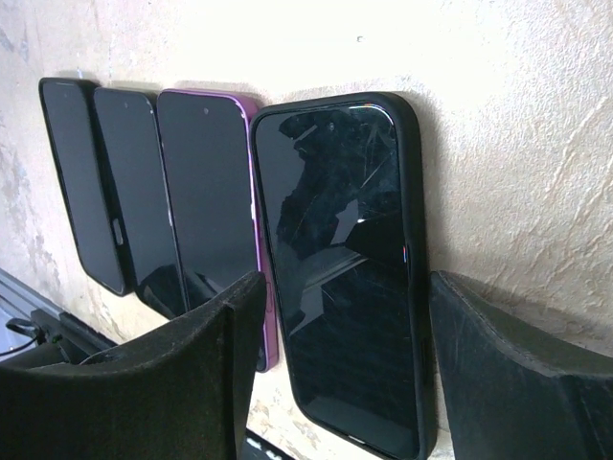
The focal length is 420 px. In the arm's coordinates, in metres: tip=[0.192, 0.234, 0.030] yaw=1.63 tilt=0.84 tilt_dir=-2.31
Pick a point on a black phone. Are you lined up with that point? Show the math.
Black phone: at (336, 144)
Going straight down, the gripper lands at: (363, 270)
Offset right in the image ≈ -0.011 m
Offset up in the image ≈ 0.046 m
Image right, in the arm's axes = (cos(yaw), sin(yaw)) = (cos(1.63), sin(1.63)) = (-0.059, 0.998)
Image up, in the arm's axes = (-sin(yaw), cos(yaw)) = (-0.998, -0.059)
Move = offset right * image right + offset up * image up = -0.011 * (-0.059, 0.998) + 0.046 * (-0.998, -0.059) = (-0.045, -0.014) m
New position = tip + move = (0.192, 0.234) + (-0.045, -0.014) = (0.147, 0.220) m
Distance to move = sqrt((-0.045)^2 + (-0.014)^2) = 0.047 m
Lined up (within 0.02 m)? 0.047 >= 0.02, so no
